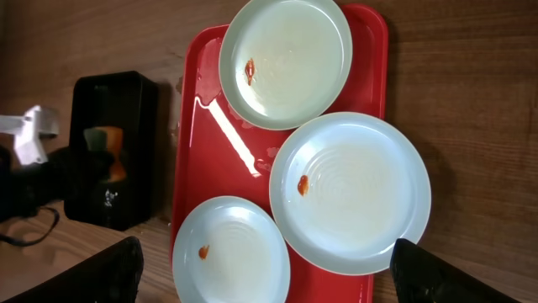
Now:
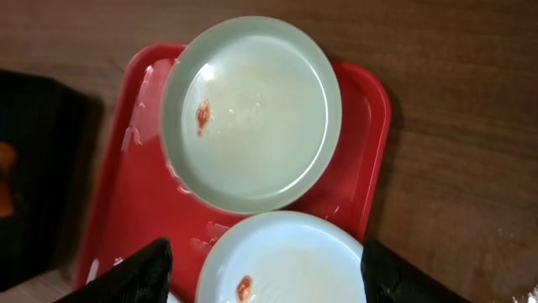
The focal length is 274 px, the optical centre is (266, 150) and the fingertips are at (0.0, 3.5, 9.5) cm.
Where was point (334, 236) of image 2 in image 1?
[365, 125]
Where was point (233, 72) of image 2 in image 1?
[267, 33]
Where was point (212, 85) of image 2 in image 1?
[253, 46]
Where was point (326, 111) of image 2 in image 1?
[341, 43]
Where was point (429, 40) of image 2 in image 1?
out of view
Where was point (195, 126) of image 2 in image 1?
[245, 79]
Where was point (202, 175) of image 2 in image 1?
[257, 112]
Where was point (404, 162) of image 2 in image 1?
[404, 64]
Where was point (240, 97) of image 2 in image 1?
[275, 49]
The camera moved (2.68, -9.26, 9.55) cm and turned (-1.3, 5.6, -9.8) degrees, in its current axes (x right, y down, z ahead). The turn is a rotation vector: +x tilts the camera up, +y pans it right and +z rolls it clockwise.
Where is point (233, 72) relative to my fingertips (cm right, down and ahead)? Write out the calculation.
Same point in image 1: (267, 33)
Lens distortion: small
With the camera's turn undone = (267, 33) rotated by (1.3, -5.6, 9.8) degrees = (261, 25)
Shift in y = 25 − 72 = -47 px
Pixels from centre = 25 − 150 = -125 px
Depth = (focal length × move down − pixels from centre × move ahead) ÷ shift = (274 × (-9.26) − (-125) × 9.55) ÷ (-47) = (-2537.24 − (-1193.75)) ÷ (-47) = -1343.49 ÷ (-47) = 28.6 cm
Right of the camera = (x − centre x) × depth ÷ focal length = (233 − 266) × 28.6 ÷ 274 = -3.4 cm
Down from the camera = (y − centre y) × depth ÷ focal length = (72 − 150) × 28.6 ÷ 274 = -8.1 cm
Offset = (right, down, depth) − fingertips = (-3.4, -8.1, 28.6) − (0.0, 3.5, 9.5) = (-3.4, -11.6, 19.1) cm
Would the fingertips close on that exact spot? no
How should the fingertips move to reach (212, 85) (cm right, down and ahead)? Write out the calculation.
Same point in image 1: (253, 46)
Lens distortion: small
With the camera's turn undone = (253, 46) rotated by (1.3, -5.6, 9.8) degrees = (245, 35)
Shift in y = 35 − 85 = -50 px
Pixels from centre = 35 − 150 = -115 px
Depth = (focal length × move down − pixels from centre × move ahead) ÷ shift = (274 × (-9.26) − (-115) × 9.55) ÷ (-50) = (-2537.24 − (-1098.25)) ÷ (-50) = -1438.99 ÷ (-50) = 28.8 cm
Right of the camera = (x − centre x) × depth ÷ focal length = (212 − 266) × 28.8 ÷ 274 = -5.7 cm
Down from the camera = (y − centre y) × depth ÷ focal length = (85 − 150) × 28.8 ÷ 274 = -6.8 cm
Offset = (right, down, depth) − fingertips = (-5.7, -6.8, 28.8) − (0.0, 3.5, 9.5) = (-5.7, -10.3, 19.3) cm
Would the fingertips close on that exact spot? no
